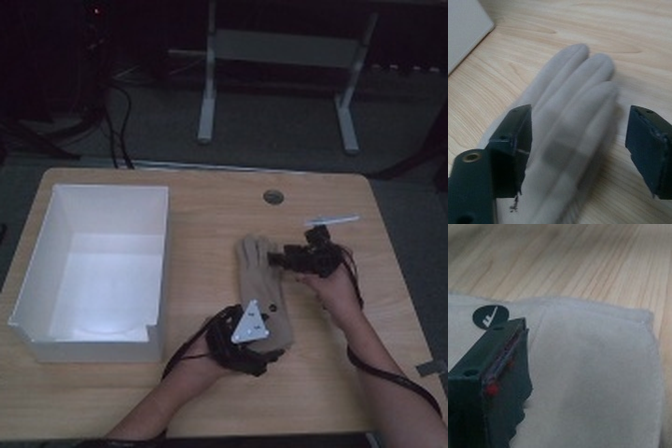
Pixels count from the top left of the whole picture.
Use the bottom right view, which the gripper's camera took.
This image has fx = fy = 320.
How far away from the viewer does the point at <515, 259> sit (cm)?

about 21.2 cm

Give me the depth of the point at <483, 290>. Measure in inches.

about 7.8 in

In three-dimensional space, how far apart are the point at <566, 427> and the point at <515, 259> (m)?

about 0.135 m

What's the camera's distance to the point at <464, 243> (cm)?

about 23.3 cm

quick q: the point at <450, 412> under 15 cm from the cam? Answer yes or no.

yes

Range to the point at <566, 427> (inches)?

about 4.3 in

